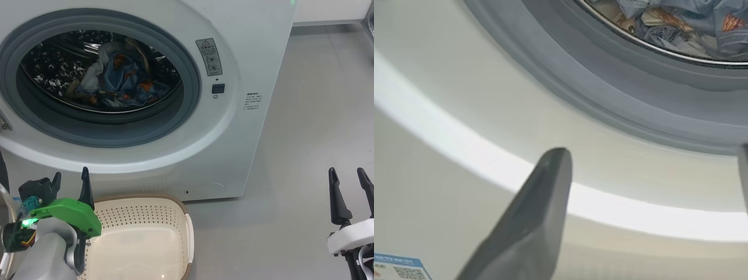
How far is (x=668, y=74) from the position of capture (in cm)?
25.5

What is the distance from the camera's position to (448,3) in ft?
0.636

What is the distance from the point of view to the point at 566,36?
212mm

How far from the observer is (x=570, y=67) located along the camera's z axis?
0.700ft

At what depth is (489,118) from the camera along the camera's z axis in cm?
24.6

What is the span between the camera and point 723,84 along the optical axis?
0.837 feet

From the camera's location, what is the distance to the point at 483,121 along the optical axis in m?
0.247

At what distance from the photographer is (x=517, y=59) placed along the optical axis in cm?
21.1
